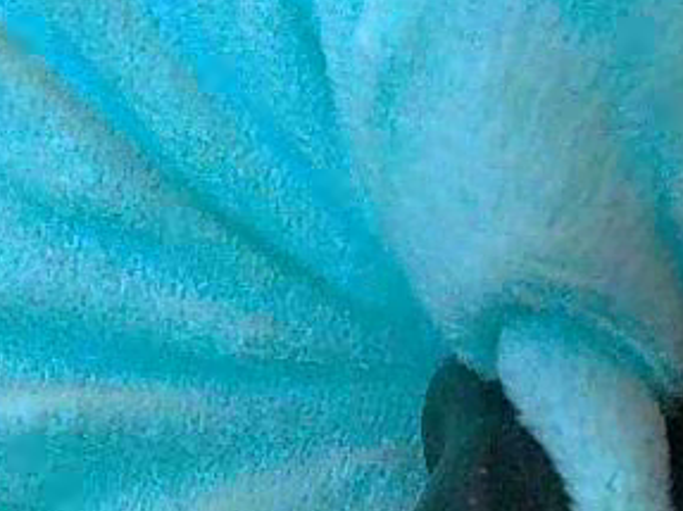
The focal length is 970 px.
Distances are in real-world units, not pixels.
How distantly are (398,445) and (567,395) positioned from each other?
0.035 m

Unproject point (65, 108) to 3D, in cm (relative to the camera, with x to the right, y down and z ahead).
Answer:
(-2.5, -1.4, 9.8)

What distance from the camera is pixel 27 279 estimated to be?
0.101 meters

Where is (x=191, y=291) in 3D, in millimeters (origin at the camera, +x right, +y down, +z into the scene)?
(-14, 4, 98)

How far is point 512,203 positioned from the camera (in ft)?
0.217

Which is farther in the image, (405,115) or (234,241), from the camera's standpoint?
(234,241)

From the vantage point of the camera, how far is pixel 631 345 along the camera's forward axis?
6.7cm

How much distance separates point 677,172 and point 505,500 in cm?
2.5

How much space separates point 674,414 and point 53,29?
6.7cm

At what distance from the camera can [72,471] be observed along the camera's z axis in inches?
3.94

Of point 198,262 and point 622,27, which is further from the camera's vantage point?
point 198,262

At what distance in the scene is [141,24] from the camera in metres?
0.092

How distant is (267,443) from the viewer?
0.325ft

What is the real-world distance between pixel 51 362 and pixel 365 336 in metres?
0.031

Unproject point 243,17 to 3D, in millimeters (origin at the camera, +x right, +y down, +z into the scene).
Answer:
(-8, -20, 86)

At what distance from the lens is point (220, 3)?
0.087 m

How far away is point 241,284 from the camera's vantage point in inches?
3.86

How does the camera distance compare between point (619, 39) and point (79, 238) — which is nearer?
point (619, 39)

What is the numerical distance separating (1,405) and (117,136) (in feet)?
0.095

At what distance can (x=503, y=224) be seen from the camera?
67 millimetres
